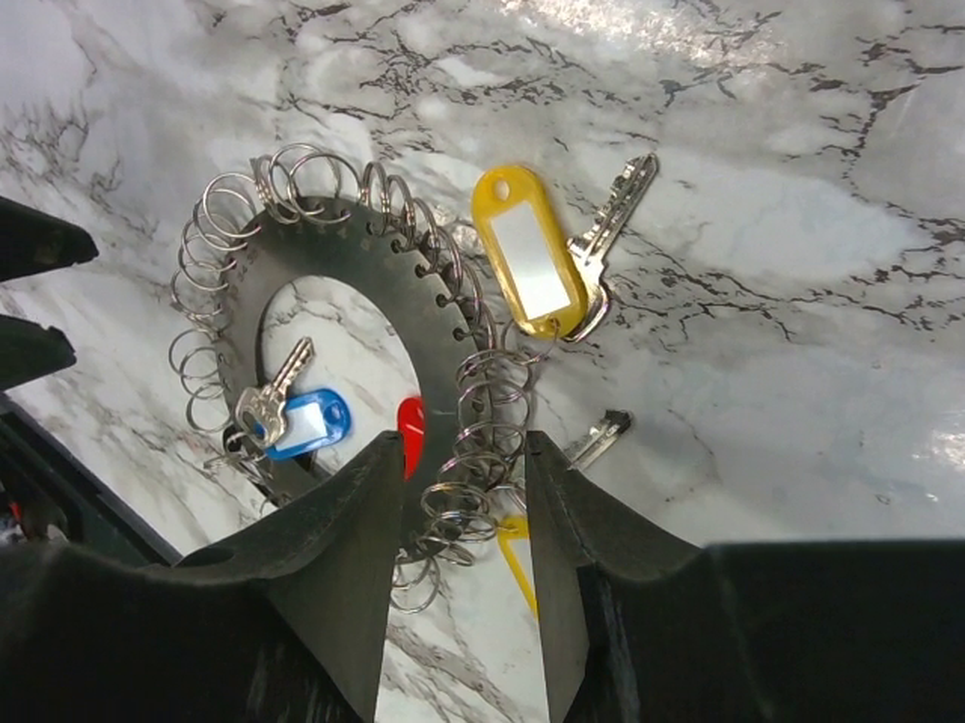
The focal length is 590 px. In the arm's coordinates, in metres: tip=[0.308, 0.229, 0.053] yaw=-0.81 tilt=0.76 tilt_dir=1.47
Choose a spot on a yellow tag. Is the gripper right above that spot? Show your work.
Yellow tag: at (523, 241)
Spot straight below the gripper: (532, 395)
Offset right in the picture ≈ 0.000 m
Offset up in the picture ≈ 0.046 m
Picture right, in the arm's axes = (cos(yaw), sin(yaw)) = (cos(-0.81), sin(-0.81)) = (0.689, -0.724)
Picture up, in the arm's axes = (-sin(yaw), cos(yaw)) = (0.724, 0.689)
Move = offset right · picture right + offset up · picture up = 0.000 · (0.689, -0.724) + 0.046 · (0.724, 0.689) = (0.033, 0.032) m
Goal = tip + move = (0.308, 0.229) + (0.033, 0.032) = (0.341, 0.261) m
Distance to move = √(0.033² + 0.032²) = 0.046 m
Lined up (within 0.02 m)? 0.046 ≥ 0.02, so no
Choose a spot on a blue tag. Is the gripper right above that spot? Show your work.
Blue tag: at (320, 420)
Spot straight below the gripper: (532, 395)
Offset right in the picture ≈ -0.090 m
Offset up in the picture ≈ -0.028 m
Picture right, in the arm's axes = (cos(yaw), sin(yaw)) = (cos(-0.81), sin(-0.81)) = (0.689, -0.724)
Picture up, in the arm's axes = (-sin(yaw), cos(yaw)) = (0.724, 0.689)
Move = offset right · picture right + offset up · picture up = -0.090 · (0.689, -0.724) + (-0.028) · (0.724, 0.689) = (-0.082, 0.046) m
Goal = tip + move = (0.308, 0.229) + (-0.082, 0.046) = (0.226, 0.275) m
Distance to move = √((-0.082)² + 0.046²) = 0.094 m
Lined up (within 0.02 m)? 0.094 ≥ 0.02, so no
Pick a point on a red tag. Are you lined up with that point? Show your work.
Red tag: at (410, 420)
Spot straight below the gripper: (532, 395)
Offset right in the picture ≈ -0.046 m
Offset up in the picture ≈ -0.018 m
Picture right, in the arm's axes = (cos(yaw), sin(yaw)) = (cos(-0.81), sin(-0.81)) = (0.689, -0.724)
Picture up, in the arm's axes = (-sin(yaw), cos(yaw)) = (0.724, 0.689)
Move = offset right · picture right + offset up · picture up = -0.046 · (0.689, -0.724) + (-0.018) · (0.724, 0.689) = (-0.045, 0.021) m
Goal = tip + move = (0.308, 0.229) + (-0.045, 0.021) = (0.263, 0.250) m
Distance to move = √((-0.045)² + 0.021²) = 0.050 m
Lined up (within 0.02 m)? 0.050 ≥ 0.02, so no
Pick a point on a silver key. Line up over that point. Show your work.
Silver key: at (260, 407)
Spot straight below the gripper: (532, 395)
Offset right in the picture ≈ -0.121 m
Offset up in the picture ≈ -0.027 m
Picture right, in the arm's axes = (cos(yaw), sin(yaw)) = (cos(-0.81), sin(-0.81)) = (0.689, -0.724)
Picture up, in the arm's axes = (-sin(yaw), cos(yaw)) = (0.724, 0.689)
Move = offset right · picture right + offset up · picture up = -0.121 · (0.689, -0.724) + (-0.027) · (0.724, 0.689) = (-0.103, 0.069) m
Goal = tip + move = (0.308, 0.229) + (-0.103, 0.069) = (0.205, 0.298) m
Distance to move = √((-0.103)² + 0.069²) = 0.124 m
Lined up to begin with (within 0.02 m)? 0.124 ≥ 0.02, so no
